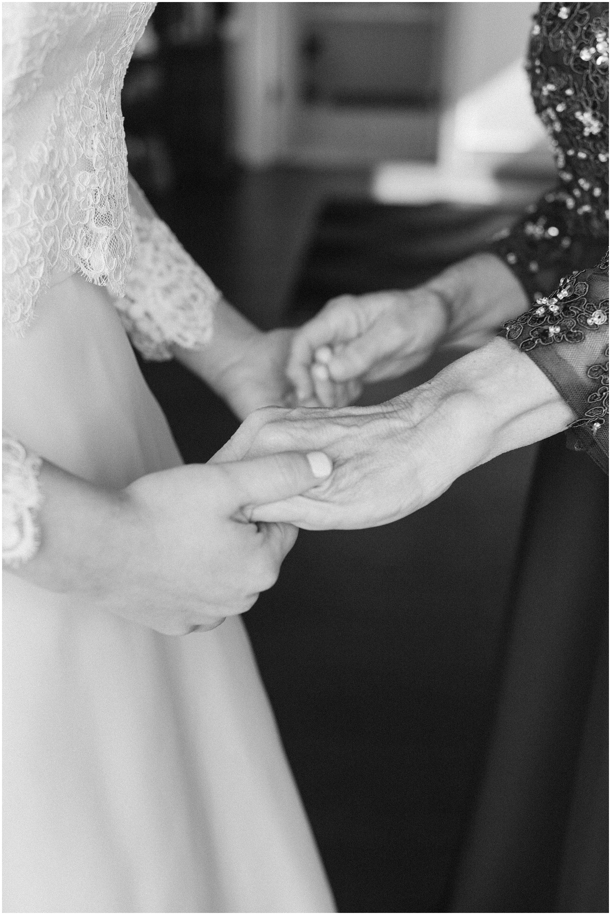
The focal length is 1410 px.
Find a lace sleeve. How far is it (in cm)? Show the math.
Location: (163, 287)
Edge pixels: (130, 176), (170, 357)
Size in the image = sqrt((170 - 130)^2 + (357 - 176)^2) = 185 px
Real size: about 11.5 cm
Depth = focal length * real size / size in the image = 1410 * 11.5 / 185 = 87.6 cm
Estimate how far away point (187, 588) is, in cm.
66.0
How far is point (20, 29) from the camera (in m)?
0.60
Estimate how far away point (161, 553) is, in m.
0.65
